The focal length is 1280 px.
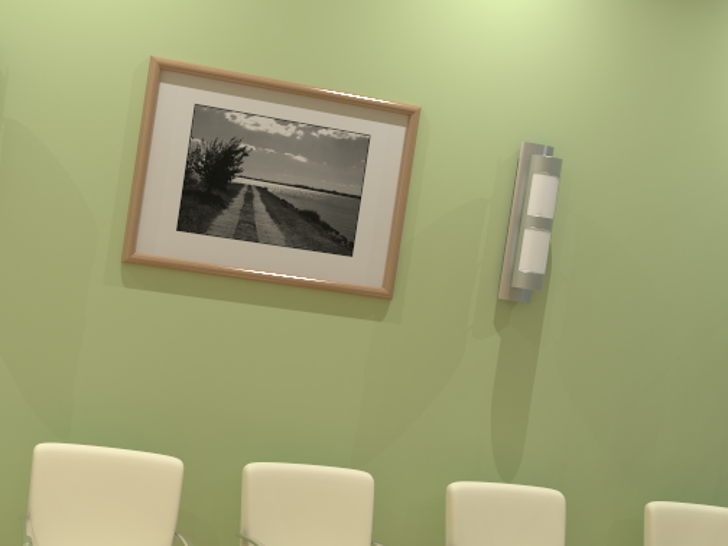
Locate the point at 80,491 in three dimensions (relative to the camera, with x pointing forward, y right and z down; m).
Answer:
(4.01, -0.90, 0.70)

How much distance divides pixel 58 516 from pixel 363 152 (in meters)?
1.64

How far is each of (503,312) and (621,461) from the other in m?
0.78

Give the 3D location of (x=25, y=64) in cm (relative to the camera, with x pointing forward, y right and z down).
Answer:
(408, -110, -68)

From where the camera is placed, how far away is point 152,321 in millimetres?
4297

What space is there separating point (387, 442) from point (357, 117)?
3.84 ft

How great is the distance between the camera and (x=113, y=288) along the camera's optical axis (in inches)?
167

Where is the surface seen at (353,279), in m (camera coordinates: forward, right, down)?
(4.57, -0.04, 0.02)

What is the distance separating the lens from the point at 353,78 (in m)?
4.53

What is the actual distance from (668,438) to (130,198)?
7.62ft

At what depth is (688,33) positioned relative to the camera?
505 cm

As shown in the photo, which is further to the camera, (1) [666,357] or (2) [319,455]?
(1) [666,357]

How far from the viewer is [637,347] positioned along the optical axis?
5.05 meters

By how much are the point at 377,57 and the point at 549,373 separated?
1352 mm

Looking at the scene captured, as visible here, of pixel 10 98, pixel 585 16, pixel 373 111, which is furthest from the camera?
pixel 585 16

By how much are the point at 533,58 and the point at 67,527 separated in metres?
2.37

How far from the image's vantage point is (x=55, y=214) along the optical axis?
415cm

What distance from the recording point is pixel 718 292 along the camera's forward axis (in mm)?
5177

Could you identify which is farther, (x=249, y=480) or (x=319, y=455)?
(x=319, y=455)

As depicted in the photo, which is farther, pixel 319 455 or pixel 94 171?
pixel 319 455

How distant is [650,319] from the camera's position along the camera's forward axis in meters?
5.07

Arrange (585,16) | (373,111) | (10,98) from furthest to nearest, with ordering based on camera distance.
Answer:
1. (585,16)
2. (373,111)
3. (10,98)

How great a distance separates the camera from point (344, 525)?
441cm
